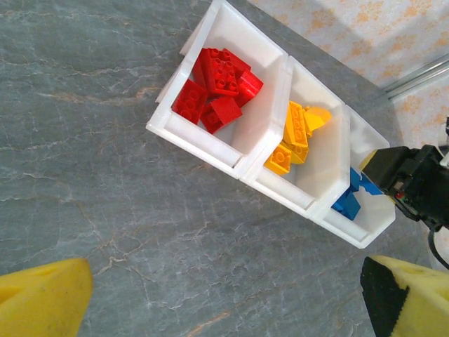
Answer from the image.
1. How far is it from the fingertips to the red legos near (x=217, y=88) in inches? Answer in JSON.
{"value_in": 10.4}
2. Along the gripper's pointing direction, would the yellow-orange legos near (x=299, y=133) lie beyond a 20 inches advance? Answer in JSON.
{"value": false}
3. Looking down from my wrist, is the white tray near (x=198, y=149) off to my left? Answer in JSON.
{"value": true}
